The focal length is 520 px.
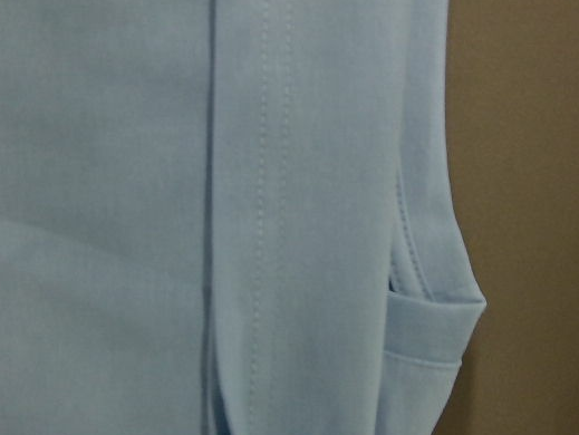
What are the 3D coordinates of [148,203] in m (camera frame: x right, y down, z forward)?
(-0.037, -0.004, 0.137)

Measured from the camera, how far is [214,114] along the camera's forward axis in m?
0.138

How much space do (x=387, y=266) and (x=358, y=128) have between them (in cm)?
3.9

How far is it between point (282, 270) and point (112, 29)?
0.077 metres

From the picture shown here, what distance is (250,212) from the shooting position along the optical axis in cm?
14.0

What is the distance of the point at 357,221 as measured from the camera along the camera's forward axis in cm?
14.3

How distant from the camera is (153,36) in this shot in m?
0.136

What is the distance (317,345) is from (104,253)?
2.46 inches

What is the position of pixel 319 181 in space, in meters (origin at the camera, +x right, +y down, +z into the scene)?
(0.008, -0.010, 0.143)

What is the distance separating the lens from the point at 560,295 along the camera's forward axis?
0.519 feet

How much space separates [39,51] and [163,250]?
59 mm

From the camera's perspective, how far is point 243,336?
0.462 ft

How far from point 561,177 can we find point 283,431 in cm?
11.3

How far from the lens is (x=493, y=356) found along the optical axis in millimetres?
156

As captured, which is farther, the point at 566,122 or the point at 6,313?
the point at 566,122

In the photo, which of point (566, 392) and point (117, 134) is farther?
point (566, 392)

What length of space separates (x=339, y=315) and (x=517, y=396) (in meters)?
0.065

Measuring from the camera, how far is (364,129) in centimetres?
14.3

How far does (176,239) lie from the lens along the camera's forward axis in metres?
0.139

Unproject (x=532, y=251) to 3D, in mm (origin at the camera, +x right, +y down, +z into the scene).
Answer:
(75, 10, 156)
